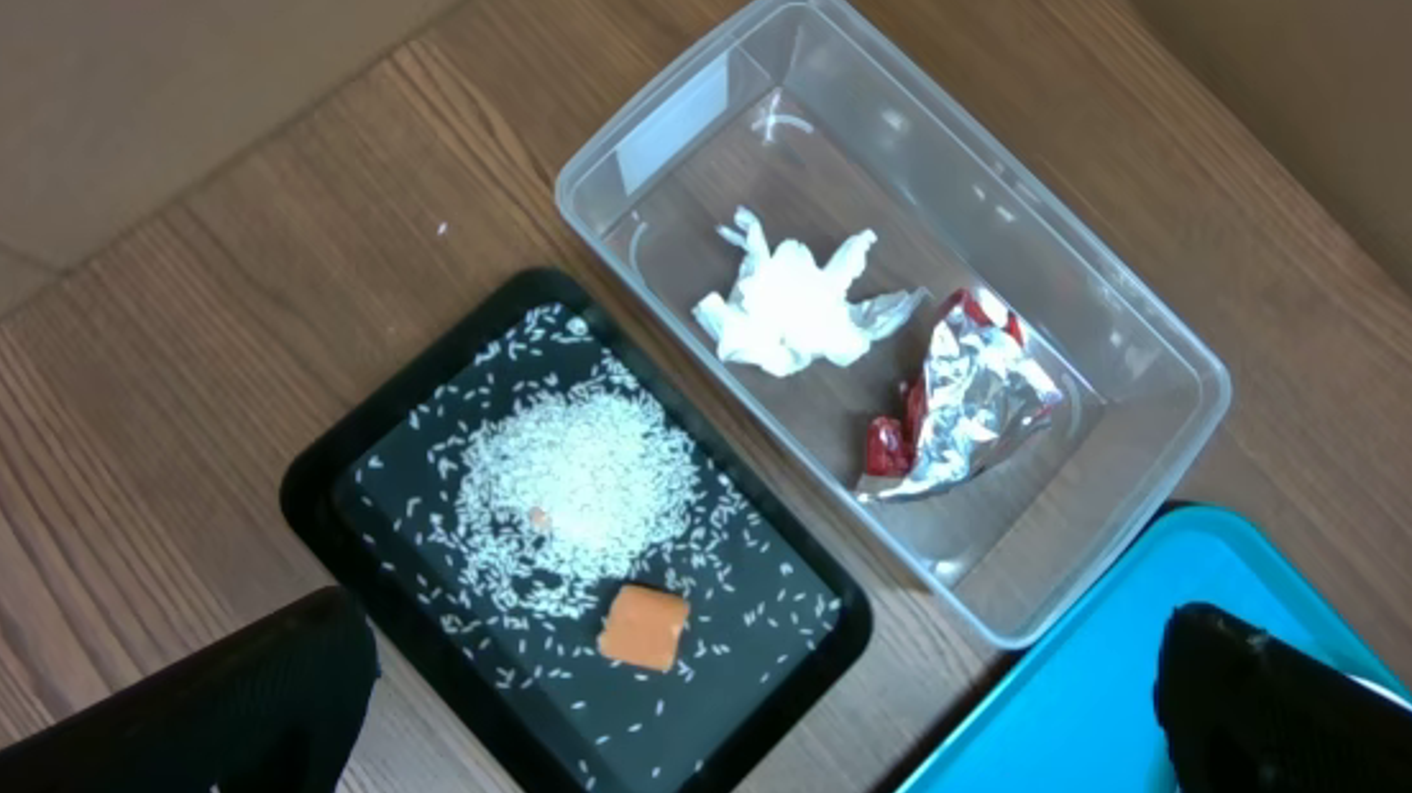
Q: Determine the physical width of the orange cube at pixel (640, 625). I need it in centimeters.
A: The orange cube at pixel (640, 625): about 3.9 centimeters.
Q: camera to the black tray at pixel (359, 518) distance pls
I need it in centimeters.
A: It's roughly 44.8 centimeters from the lens.
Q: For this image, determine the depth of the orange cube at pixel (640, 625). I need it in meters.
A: The camera is 0.432 meters from the orange cube at pixel (640, 625).
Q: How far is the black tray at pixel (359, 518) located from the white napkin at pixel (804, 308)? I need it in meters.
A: That's roughly 0.267 meters.
